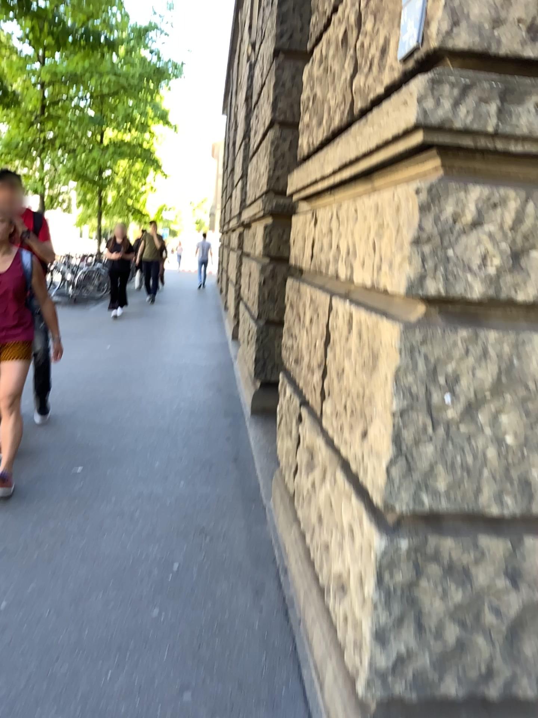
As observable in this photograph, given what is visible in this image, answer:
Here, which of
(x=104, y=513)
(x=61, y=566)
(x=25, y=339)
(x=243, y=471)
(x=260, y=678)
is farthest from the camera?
(x=243, y=471)

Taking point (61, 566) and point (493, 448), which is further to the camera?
point (61, 566)

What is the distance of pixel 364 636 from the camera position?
1488 mm

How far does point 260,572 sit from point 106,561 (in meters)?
0.68

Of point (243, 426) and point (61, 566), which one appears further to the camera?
point (243, 426)

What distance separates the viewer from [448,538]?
1461 mm

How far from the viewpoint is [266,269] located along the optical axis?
16.3 ft

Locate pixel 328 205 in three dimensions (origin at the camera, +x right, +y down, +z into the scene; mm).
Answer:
(211, -556, 2189)

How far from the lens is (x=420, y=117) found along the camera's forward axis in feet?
4.05

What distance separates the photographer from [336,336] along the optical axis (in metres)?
1.93

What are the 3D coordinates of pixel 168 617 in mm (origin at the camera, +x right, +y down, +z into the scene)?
(-387, 985, 2268)

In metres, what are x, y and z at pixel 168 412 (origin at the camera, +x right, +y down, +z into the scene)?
(-0.84, 0.46, 4.94)

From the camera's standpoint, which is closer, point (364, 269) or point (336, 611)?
point (364, 269)

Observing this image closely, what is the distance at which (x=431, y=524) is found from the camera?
148cm

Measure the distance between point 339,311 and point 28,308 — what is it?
7.33ft

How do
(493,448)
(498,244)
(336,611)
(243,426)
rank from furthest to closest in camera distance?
(243,426), (336,611), (493,448), (498,244)

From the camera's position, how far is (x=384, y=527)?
58.1 inches

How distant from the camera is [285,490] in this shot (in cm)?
284

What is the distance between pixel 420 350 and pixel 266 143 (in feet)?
13.0

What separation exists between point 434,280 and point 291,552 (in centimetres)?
158

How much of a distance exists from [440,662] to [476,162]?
1.22 meters

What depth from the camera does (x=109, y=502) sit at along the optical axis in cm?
320

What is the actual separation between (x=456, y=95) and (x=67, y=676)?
6.57ft
